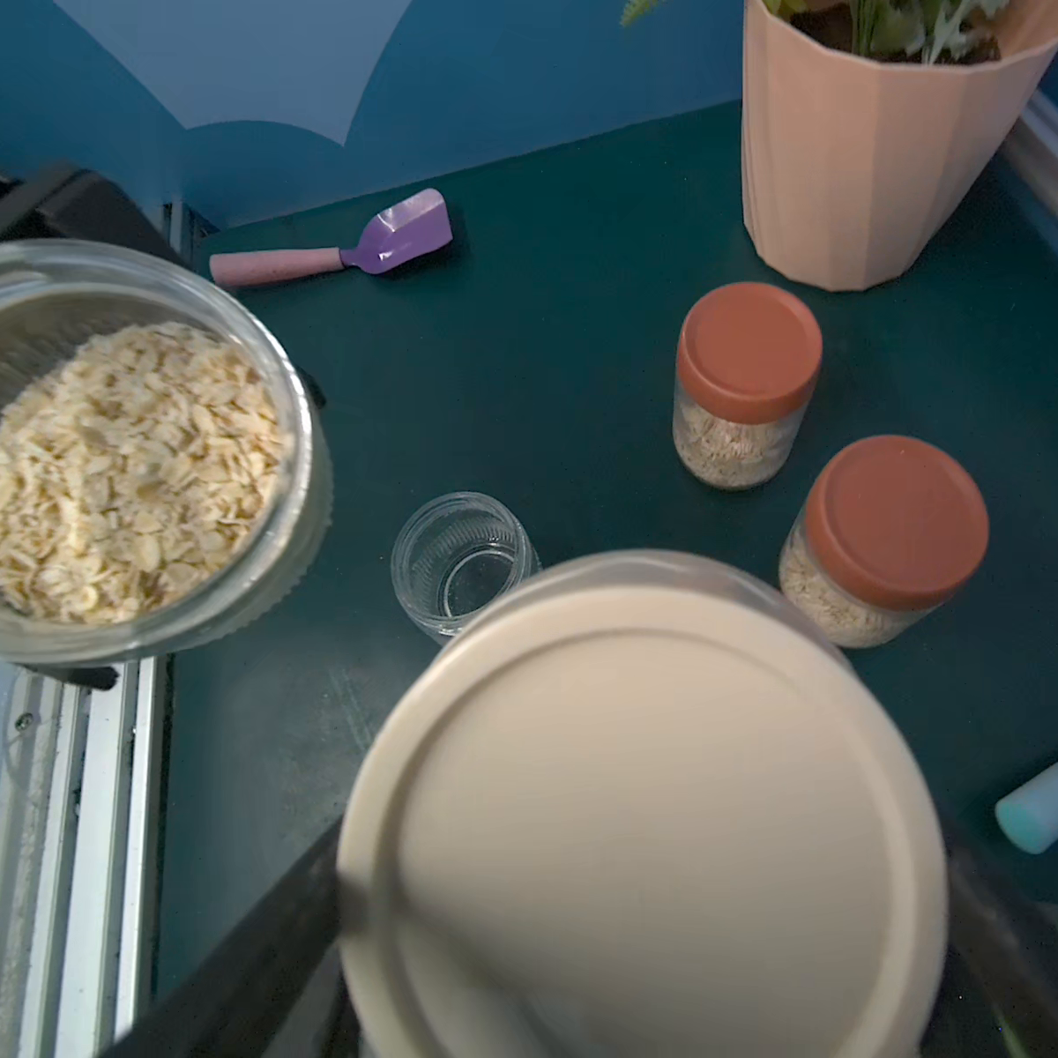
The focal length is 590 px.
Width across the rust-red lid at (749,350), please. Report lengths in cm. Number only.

7.9

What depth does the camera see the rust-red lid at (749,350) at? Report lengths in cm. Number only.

33.9

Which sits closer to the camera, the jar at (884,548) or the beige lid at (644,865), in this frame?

beige lid

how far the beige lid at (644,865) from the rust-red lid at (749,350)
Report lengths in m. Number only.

0.296

